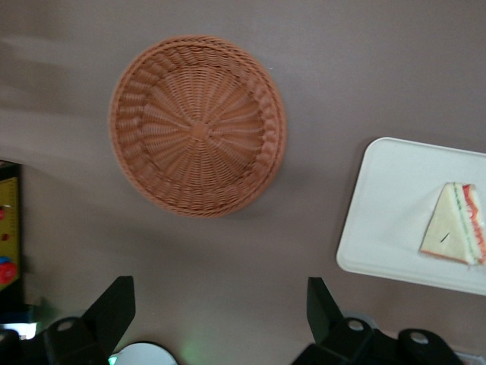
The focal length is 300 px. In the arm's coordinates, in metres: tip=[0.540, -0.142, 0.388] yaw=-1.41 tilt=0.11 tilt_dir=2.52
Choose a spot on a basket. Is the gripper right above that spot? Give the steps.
Basket: at (198, 129)
Spot straight below the gripper: (253, 165)
Offset right in the picture ≈ -0.097 m
Offset up in the picture ≈ 0.062 m
Picture right, in the arm's axes = (cos(yaw), sin(yaw)) = (cos(-1.41), sin(-1.41)) = (0.160, -0.987)
Picture up, in the arm's axes = (-sin(yaw), cos(yaw)) = (0.987, 0.160)
Move = offset right × picture right + offset up × picture up = -0.097 × (0.160, -0.987) + 0.062 × (0.987, 0.160) = (0.046, 0.106) m
Target = tip + move = (0.540, -0.142) + (0.046, 0.106) = (0.586, -0.036) m
Length of the move = √(0.046² + 0.106²) = 0.116 m
Lined up (within 0.02 m)? 0.116 ≥ 0.02, so no
